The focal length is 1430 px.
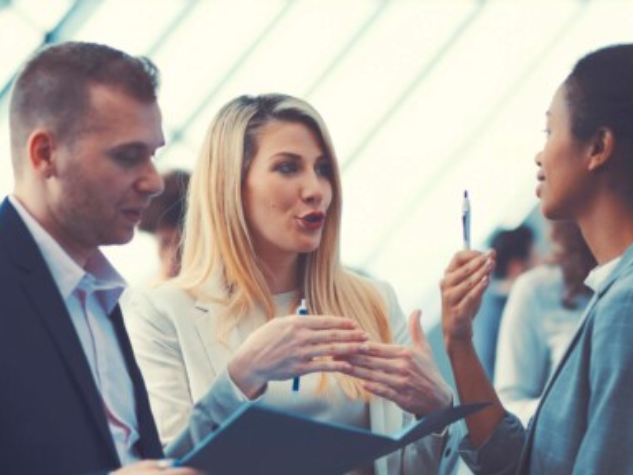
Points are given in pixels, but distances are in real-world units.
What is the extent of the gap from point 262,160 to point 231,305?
302mm

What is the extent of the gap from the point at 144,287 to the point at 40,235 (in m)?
0.83

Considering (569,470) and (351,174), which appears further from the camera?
(351,174)

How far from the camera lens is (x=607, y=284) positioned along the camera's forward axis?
7.75 feet

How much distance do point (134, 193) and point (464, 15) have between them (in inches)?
338

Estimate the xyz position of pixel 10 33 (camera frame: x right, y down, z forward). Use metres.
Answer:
(-1.73, -1.15, 8.09)

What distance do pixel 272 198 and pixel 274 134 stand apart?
14cm

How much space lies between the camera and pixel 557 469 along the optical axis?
230 cm

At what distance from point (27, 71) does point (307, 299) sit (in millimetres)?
919

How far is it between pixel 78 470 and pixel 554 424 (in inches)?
31.9

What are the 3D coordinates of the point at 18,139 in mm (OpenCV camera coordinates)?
(-437, -144, 2099)

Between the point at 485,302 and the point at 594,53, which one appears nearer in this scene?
the point at 594,53

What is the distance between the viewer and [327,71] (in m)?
9.77

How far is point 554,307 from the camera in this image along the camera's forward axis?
4.68 metres

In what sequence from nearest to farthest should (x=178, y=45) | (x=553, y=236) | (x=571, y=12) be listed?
(x=553, y=236)
(x=178, y=45)
(x=571, y=12)

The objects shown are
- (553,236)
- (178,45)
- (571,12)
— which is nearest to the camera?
(553,236)

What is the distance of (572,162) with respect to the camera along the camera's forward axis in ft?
7.97

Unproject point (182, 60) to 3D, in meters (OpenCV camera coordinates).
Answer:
(-0.84, -1.11, 9.00)

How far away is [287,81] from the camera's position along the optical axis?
31.5 feet

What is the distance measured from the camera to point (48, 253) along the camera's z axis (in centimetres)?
207

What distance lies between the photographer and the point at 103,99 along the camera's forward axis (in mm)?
2090

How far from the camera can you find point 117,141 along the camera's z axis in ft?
6.85

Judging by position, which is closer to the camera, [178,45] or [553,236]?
[553,236]
